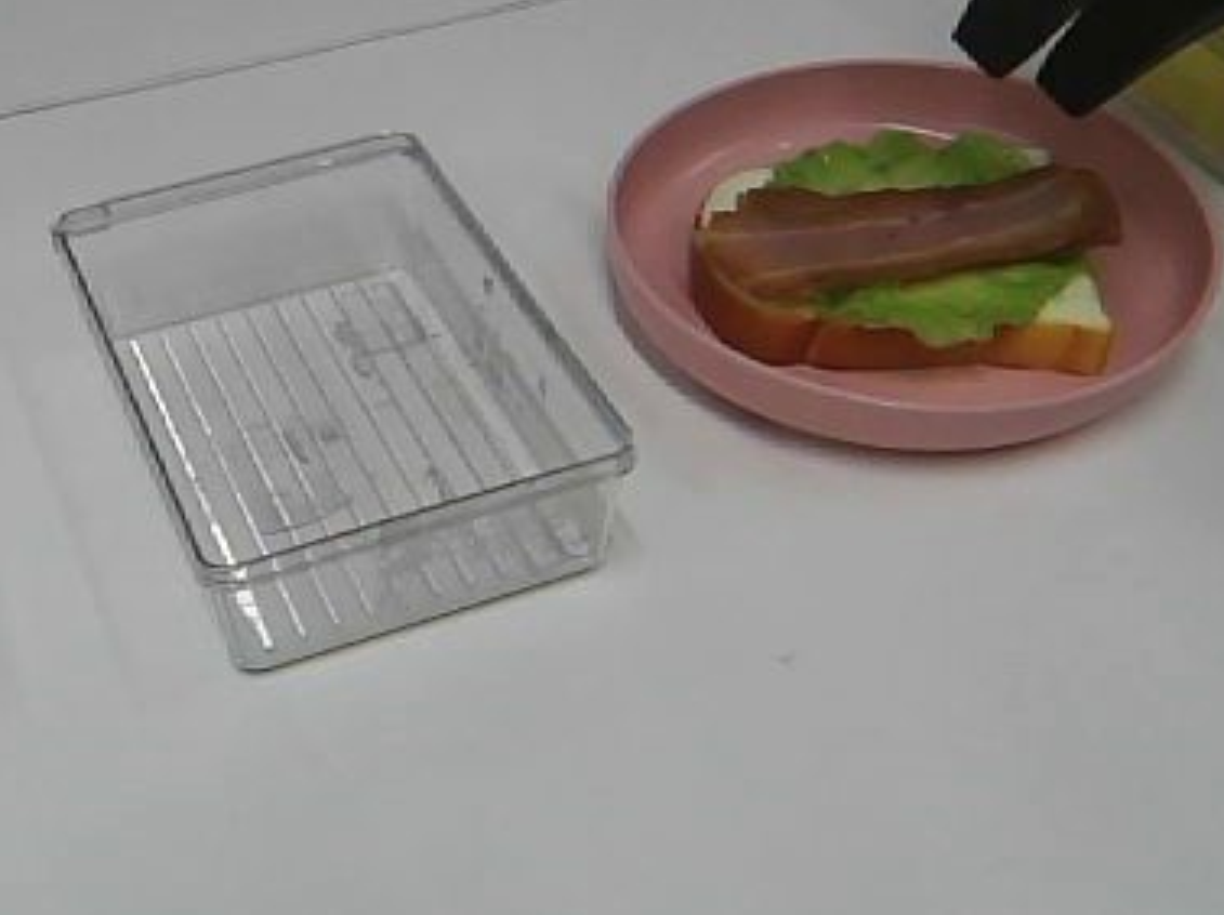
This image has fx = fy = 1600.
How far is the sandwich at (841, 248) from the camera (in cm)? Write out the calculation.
Real span ≈ 13.3 cm
Edge pixels: (693, 247), (1085, 252)
Span in pixels = √((1085 − 693)² + (252 − 247)²) = 392 px
Depth = focal length × real span ÷ span in pixels = 1600 × 13.3 ÷ 392 = 54.3 cm
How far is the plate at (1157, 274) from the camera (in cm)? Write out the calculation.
Real span ≈ 20.4 cm
Edge pixels: (608, 256), (1219, 256)
Span in pixels = 1219 − 608 = 611 px
Depth = focal length × real span ÷ span in pixels = 1600 × 20.4 ÷ 611 = 53.4 cm
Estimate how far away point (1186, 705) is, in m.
0.458
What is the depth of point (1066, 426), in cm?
51.9
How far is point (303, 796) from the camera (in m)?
0.445
